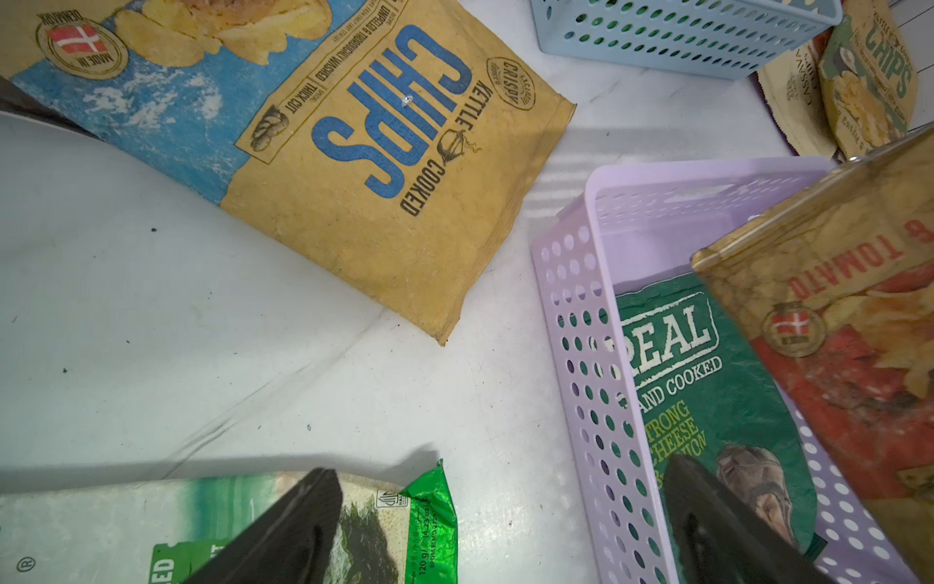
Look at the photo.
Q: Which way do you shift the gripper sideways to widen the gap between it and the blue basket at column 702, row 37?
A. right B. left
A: B
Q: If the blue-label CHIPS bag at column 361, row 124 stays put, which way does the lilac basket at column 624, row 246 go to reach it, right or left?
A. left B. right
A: A
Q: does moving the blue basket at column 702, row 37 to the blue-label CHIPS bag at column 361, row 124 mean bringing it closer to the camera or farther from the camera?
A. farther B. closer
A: B
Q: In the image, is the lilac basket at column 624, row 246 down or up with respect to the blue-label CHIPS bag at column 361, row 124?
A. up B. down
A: B
